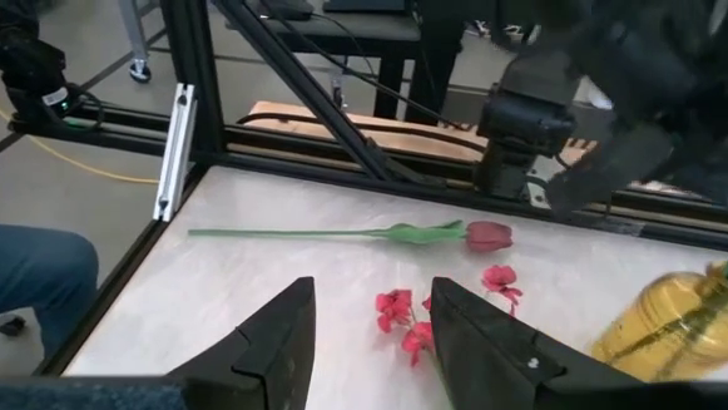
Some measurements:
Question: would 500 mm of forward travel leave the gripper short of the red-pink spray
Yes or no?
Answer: No.

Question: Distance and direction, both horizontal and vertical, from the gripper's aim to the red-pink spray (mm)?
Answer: Move 50 mm right and 141 mm down to align with the red-pink spray.

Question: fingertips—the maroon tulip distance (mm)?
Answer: That's about 346 mm.

